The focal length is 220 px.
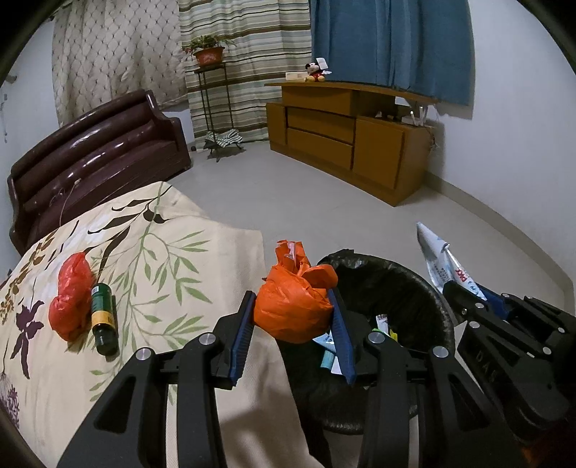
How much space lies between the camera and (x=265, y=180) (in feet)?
5.115

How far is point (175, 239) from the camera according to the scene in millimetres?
212

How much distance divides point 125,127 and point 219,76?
107.8 cm

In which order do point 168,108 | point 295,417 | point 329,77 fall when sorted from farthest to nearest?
point 168,108, point 329,77, point 295,417

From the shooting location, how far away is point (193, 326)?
13.9 cm

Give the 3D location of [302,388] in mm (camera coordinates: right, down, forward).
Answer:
(14, 178, 227)

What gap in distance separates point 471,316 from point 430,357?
7.3 cm

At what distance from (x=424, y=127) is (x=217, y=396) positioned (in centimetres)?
141.3

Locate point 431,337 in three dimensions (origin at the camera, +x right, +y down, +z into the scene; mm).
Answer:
(189, 129, 234)

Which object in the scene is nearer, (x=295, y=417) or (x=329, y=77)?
(x=295, y=417)

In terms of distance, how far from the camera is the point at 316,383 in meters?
0.248

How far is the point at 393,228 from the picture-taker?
109.8 cm

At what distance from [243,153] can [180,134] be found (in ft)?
2.176

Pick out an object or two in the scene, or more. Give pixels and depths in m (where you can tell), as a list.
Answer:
- wooden cabinet (346,140): 1.265 m
- green bottle (103,319)
- plant stand (212,104): 1.808 m
- red plastic bag (70,295)
- tube (437,259): 0.149 m
- dark brown sofa (94,151)

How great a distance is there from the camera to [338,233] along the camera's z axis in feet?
3.602

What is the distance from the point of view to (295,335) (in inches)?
3.87

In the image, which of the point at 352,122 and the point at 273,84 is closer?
the point at 352,122

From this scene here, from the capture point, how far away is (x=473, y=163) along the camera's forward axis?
1.042 metres
